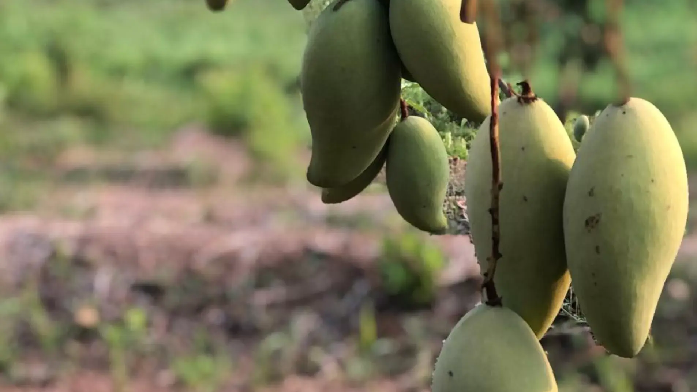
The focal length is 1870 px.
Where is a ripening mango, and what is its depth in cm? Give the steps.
Location: (625, 221)
Edge pixels: (614, 353), (633, 98)
Apparent size = sqrt((633 - 614)**2 + (353 - 98)**2) = 256 px
Physical size ~ 12.8 cm
Depth = focal length * physical size / apparent size = 1870 * 12.8 / 256 = 93.5 cm
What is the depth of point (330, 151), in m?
1.008
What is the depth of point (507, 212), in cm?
95.4
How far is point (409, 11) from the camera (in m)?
0.973
